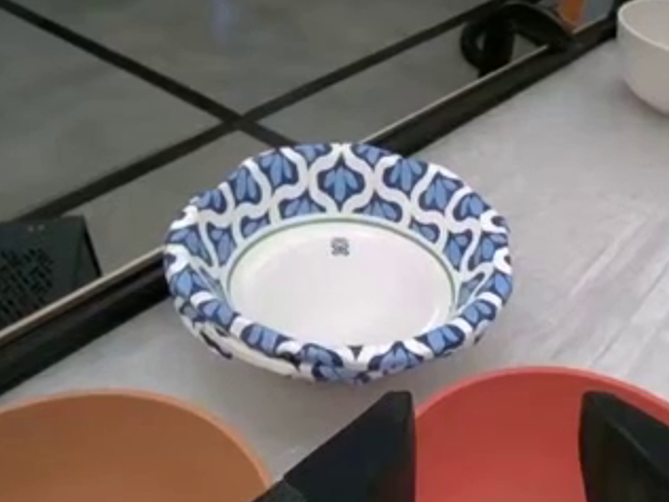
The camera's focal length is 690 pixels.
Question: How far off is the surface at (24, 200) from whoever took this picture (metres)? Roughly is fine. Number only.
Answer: 1.7

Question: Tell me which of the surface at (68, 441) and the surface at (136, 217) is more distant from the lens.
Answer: surface at (136, 217)

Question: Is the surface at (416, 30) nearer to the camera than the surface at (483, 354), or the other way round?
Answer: surface at (483, 354)

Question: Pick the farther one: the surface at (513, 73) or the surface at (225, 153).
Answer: surface at (225, 153)

